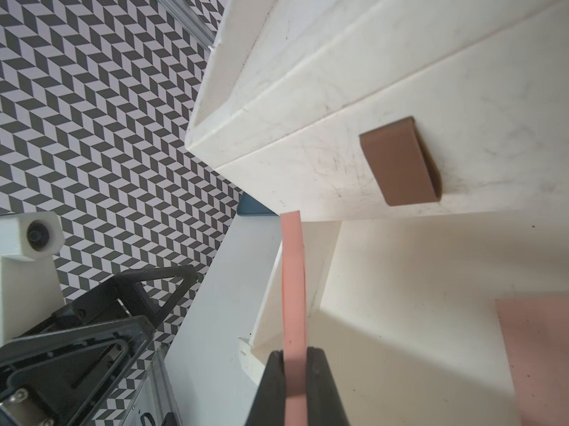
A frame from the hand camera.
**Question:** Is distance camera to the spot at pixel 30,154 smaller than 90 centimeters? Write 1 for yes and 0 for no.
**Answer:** 1

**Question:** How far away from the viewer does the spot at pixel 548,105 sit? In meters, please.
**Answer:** 0.066 meters.

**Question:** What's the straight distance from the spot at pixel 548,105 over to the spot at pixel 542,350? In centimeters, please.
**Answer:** 12.1 centimeters.

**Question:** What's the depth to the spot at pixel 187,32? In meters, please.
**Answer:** 0.564 meters.

